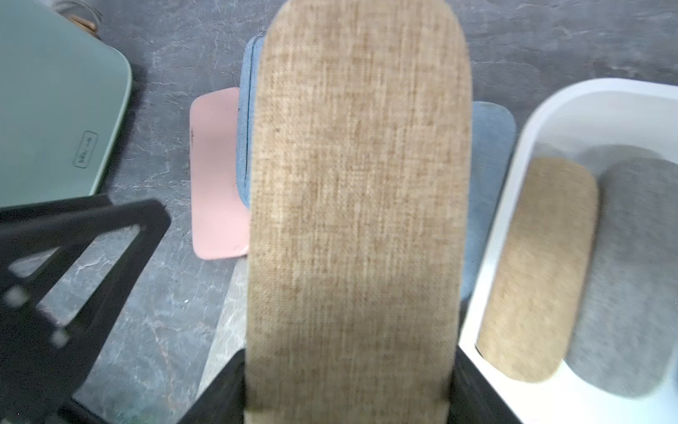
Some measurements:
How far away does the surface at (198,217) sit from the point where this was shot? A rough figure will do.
Estimated at 11 in.
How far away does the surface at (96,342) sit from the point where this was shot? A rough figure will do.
Estimated at 5 in.
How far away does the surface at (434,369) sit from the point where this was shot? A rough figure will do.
Estimated at 3 in.
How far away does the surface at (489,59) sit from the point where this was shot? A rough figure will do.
Estimated at 10 in.
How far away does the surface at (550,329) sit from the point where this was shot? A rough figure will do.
Estimated at 8 in.
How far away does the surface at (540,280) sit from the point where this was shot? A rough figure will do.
Estimated at 8 in.
